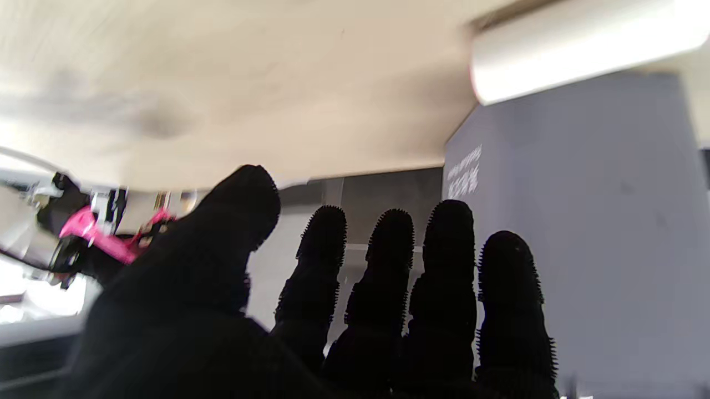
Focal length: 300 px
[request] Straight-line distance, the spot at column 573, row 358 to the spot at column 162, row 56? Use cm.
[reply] 37.1
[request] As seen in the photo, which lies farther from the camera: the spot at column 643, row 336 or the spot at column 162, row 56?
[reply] spot at column 162, row 56
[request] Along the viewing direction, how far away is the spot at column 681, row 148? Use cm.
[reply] 21.6
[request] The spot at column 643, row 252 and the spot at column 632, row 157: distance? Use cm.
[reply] 6.8
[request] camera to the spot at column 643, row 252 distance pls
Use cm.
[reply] 20.1
